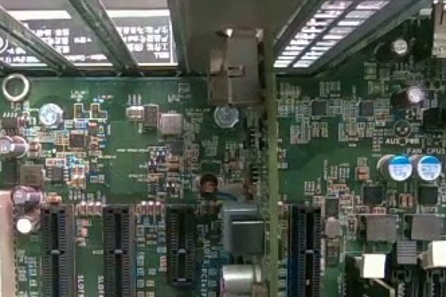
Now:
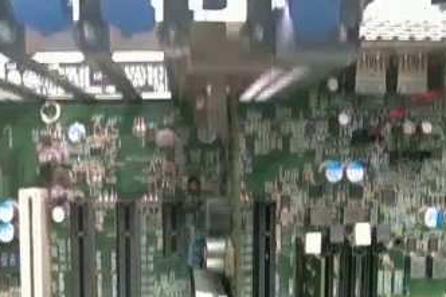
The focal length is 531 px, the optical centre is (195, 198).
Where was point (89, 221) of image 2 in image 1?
[67, 233]
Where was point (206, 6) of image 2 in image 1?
out of view
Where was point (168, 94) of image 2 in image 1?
[174, 61]
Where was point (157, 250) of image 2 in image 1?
[159, 273]
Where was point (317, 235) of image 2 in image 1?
[380, 255]
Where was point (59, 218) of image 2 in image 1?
[26, 229]
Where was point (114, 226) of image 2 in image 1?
[102, 240]
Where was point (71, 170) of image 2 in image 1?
[44, 165]
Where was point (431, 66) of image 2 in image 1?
out of view
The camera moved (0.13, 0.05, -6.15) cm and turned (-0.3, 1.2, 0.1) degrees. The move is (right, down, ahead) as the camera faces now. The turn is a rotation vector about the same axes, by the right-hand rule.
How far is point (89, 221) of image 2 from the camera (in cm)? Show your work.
In image 1: (67, 233)
Lens distortion: small
Corrected for the turn = (67, 233) rotated by (0.3, -1.2, -0.1) degrees = (55, 231)
Shift in x = 55 - 89 = -34 px
Pixels from centre = 55 - 195 = -140 px
Depth = (focal length * move right - pixels from centre * move ahead) / shift = (531 * 0.13 - (-140) * (-6.15)) / (-34) = (69.03 - 861) / (-34) = -791.97 / (-34) = 23.3 cm
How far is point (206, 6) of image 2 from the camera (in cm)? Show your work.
In image 1: out of view, so can't triangulate
Depth by eye ≈ 12.6 cm
